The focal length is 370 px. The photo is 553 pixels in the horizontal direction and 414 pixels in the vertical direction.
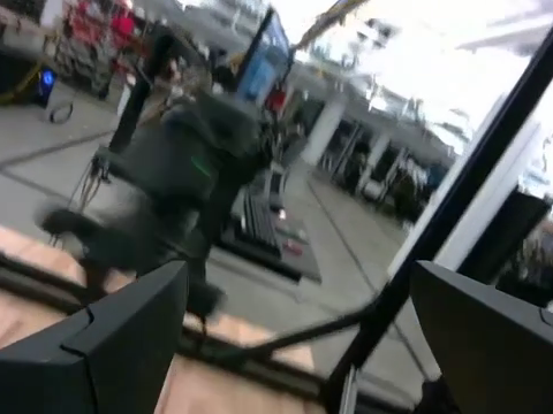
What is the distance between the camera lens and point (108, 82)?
5263 millimetres

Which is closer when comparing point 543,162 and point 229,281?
point 229,281

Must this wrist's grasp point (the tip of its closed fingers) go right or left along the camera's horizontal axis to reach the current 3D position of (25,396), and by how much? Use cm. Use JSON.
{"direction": "left", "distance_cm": 3.9}

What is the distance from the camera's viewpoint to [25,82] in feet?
12.690

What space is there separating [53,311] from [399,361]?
8.924 ft

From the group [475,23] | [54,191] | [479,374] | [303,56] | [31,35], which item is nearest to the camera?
[479,374]

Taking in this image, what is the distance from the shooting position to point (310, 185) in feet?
18.873

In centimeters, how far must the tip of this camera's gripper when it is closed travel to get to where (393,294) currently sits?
61.1

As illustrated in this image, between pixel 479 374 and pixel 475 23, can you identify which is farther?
pixel 475 23

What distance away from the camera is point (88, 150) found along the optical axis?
381.8cm

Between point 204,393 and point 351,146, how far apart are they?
16.981 feet

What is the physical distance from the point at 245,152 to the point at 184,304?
262 mm

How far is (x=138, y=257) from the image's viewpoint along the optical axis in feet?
0.957

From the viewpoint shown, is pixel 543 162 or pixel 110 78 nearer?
pixel 543 162

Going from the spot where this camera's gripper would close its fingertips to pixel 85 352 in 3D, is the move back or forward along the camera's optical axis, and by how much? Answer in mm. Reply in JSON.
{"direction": "back", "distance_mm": 52}

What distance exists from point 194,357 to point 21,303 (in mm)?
311

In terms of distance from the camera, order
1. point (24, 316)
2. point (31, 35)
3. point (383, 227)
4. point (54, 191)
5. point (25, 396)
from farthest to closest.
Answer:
point (383, 227), point (31, 35), point (54, 191), point (24, 316), point (25, 396)

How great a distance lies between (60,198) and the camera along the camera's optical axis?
8.968 ft

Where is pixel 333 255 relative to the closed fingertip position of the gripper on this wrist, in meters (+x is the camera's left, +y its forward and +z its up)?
(-0.656, 4.266, -0.552)

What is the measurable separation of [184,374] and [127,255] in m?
0.435

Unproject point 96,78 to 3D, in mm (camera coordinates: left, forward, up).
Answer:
(2545, 5194, 1813)

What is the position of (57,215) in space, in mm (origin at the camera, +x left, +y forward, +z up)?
(204, 340, -8)

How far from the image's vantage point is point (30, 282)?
64.9 cm

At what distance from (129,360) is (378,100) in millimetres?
5613

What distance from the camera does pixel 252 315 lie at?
2507 millimetres

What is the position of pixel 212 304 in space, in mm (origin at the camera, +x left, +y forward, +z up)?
(59, 342, -90)

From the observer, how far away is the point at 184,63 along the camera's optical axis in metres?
1.097
